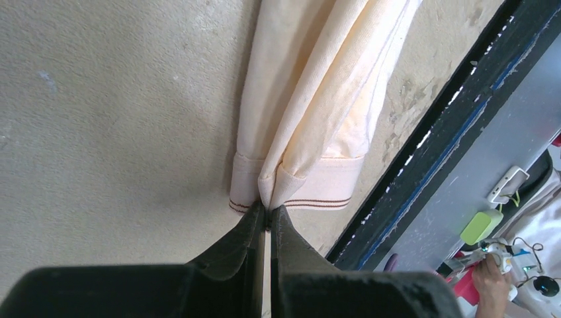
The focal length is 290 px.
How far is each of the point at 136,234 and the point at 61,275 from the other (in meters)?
0.118

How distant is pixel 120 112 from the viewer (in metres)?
0.105

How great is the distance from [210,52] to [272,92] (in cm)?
2.8

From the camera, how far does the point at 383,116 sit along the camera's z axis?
20.7cm

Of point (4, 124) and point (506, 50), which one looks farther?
point (506, 50)

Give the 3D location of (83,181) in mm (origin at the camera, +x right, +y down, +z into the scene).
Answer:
(-78, 8, 110)

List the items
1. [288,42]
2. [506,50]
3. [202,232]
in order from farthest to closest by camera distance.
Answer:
1. [506,50]
2. [202,232]
3. [288,42]

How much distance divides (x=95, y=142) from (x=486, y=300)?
1.009 meters

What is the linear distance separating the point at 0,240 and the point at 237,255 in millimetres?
94

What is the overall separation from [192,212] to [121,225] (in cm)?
3.3

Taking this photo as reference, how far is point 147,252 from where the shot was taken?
14.8cm

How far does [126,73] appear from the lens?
3.89 inches

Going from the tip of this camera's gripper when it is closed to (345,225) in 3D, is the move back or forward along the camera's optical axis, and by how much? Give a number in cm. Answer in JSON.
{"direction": "forward", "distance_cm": 12.5}

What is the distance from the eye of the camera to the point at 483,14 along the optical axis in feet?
0.689

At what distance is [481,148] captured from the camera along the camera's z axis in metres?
0.358

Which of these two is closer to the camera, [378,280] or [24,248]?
[378,280]

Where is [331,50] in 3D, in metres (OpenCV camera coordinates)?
(0.018, -0.040, 0.105)

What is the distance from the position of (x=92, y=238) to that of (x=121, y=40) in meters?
0.087

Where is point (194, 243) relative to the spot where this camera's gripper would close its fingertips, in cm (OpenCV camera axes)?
(-4.5, 2.4, 1.7)

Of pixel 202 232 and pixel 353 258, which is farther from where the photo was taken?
pixel 353 258

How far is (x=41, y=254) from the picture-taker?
4.58 inches

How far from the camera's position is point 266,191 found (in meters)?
0.131

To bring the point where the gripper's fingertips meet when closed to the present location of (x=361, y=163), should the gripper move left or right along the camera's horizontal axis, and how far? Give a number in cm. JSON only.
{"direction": "right", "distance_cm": 4.8}

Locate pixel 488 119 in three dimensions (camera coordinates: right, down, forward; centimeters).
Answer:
(22.7, -4.5, 31.4)

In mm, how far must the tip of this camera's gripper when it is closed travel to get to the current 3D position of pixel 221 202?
30

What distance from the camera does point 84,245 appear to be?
12.5 centimetres

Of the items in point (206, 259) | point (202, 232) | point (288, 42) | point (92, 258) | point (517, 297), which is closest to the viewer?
point (206, 259)
